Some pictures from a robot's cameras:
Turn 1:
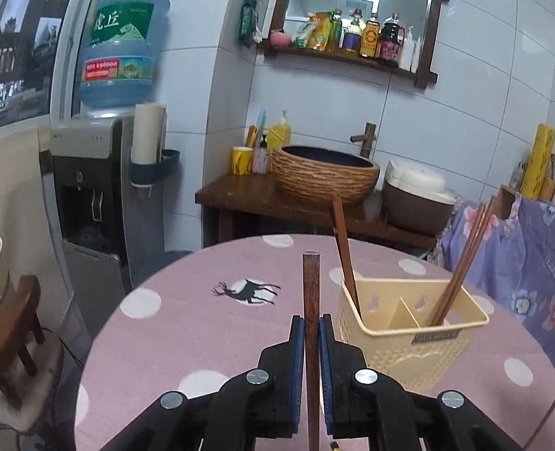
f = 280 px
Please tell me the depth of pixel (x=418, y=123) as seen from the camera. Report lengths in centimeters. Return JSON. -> {"estimate_cm": 107.0}
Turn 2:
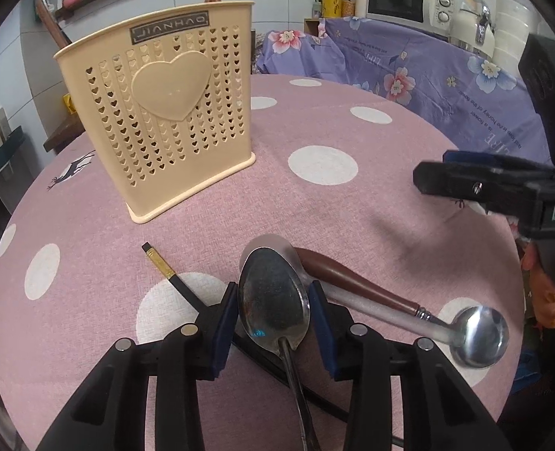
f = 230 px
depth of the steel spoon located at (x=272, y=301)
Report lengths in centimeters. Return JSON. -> {"estimate_cm": 10.8}
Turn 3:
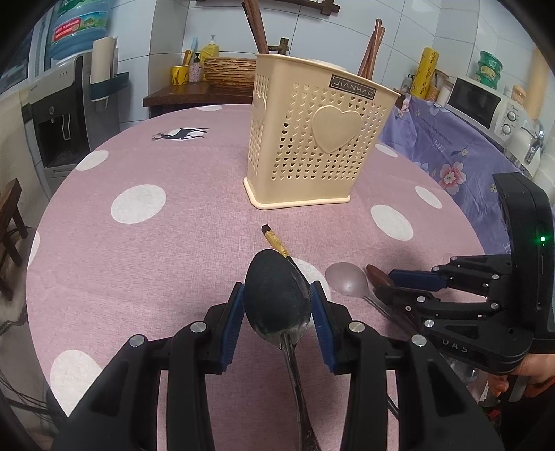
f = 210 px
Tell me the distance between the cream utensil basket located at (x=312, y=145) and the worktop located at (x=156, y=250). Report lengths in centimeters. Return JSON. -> {"estimate_cm": 17.3}
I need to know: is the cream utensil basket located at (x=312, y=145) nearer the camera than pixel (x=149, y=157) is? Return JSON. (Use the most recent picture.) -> {"estimate": true}
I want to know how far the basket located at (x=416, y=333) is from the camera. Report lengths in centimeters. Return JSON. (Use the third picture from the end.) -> {"estimate_cm": 18.7}
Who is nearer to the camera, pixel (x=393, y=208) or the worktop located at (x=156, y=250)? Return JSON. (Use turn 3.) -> {"estimate": "worktop located at (x=156, y=250)"}
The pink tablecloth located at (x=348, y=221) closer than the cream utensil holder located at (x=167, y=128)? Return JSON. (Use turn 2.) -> {"estimate": false}
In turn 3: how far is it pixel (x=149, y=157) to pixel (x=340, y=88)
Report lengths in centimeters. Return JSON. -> {"estimate_cm": 28.1}
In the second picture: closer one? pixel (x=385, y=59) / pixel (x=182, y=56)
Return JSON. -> {"estimate": "pixel (x=182, y=56)"}
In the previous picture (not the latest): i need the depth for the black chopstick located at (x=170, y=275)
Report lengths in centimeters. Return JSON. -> {"estimate_cm": 13.5}
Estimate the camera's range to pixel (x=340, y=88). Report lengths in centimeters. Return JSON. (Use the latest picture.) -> {"estimate_cm": 14.5}
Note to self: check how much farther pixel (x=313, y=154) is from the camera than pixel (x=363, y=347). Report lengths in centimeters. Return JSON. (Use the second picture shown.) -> {"estimate_cm": 16.6}
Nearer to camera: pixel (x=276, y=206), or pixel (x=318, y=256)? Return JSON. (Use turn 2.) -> {"estimate": "pixel (x=318, y=256)"}
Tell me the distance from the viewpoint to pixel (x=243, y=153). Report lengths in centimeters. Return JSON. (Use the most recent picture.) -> {"estimate_cm": 31.1}
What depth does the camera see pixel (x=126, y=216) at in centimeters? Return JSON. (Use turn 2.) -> {"estimate_cm": 17.7}
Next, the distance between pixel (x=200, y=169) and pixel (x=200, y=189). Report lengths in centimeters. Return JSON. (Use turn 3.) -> {"estimate_cm": 4.7}
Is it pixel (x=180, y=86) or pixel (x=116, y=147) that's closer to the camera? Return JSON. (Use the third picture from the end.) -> {"estimate": "pixel (x=116, y=147)"}
